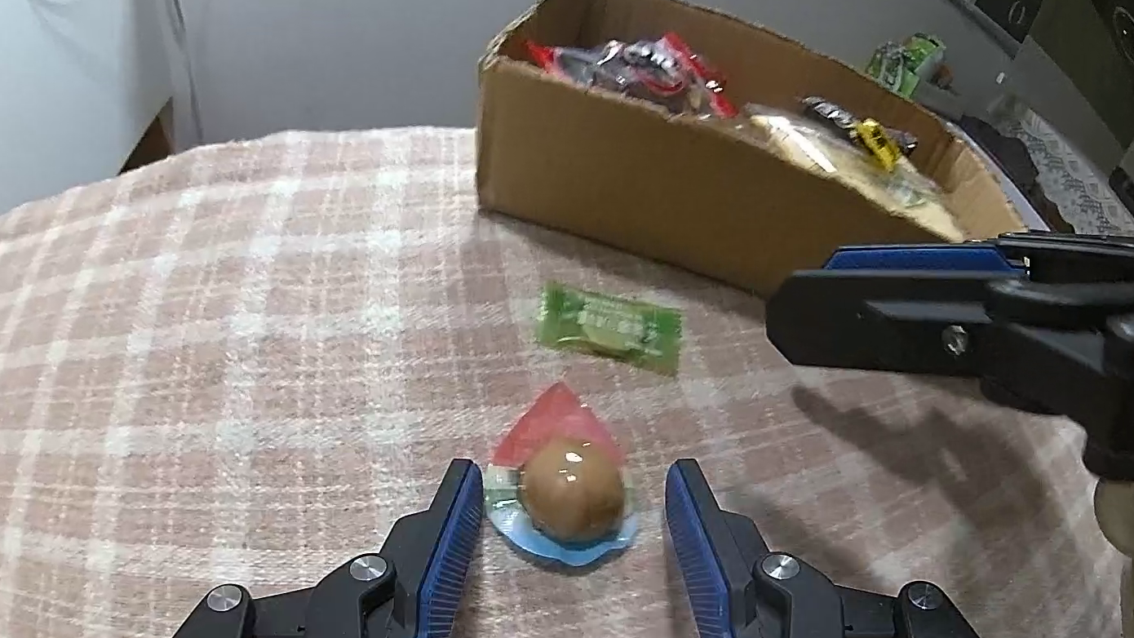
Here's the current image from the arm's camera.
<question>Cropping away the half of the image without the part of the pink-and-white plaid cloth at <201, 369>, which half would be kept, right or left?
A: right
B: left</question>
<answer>B</answer>
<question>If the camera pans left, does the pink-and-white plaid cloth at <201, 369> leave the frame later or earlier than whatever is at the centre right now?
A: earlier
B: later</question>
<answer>B</answer>
